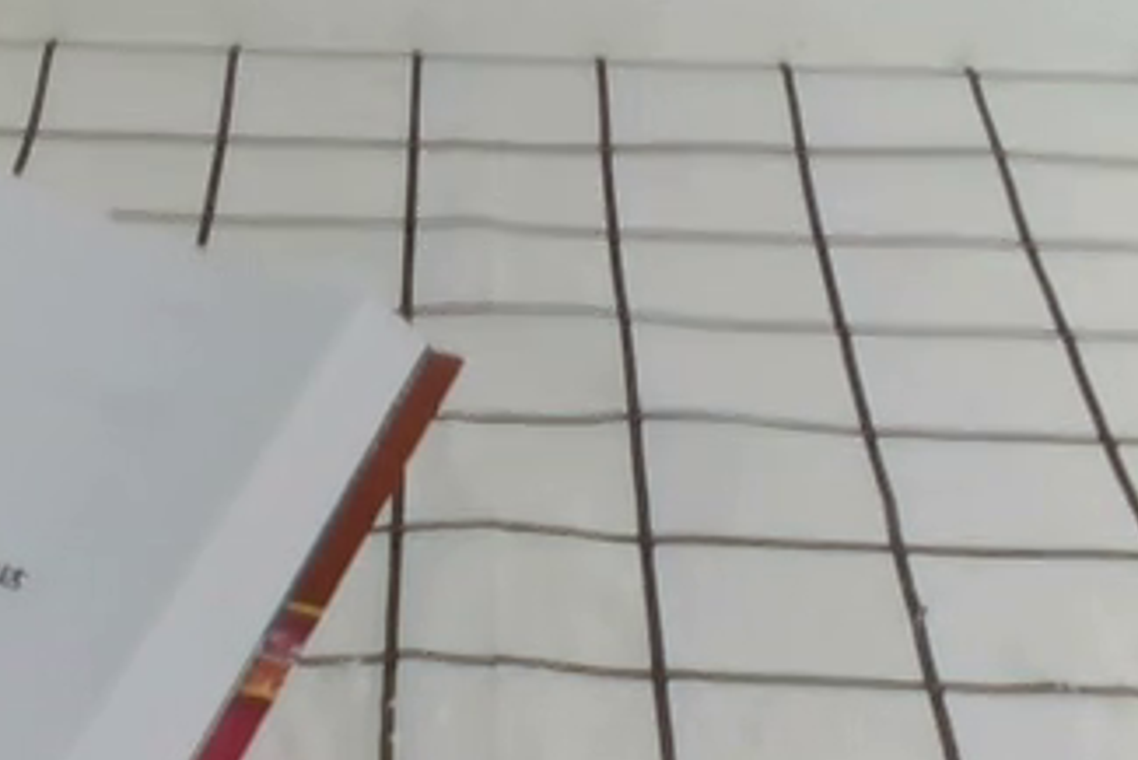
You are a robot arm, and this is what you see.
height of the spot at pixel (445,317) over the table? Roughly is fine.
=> It's 0 in up.
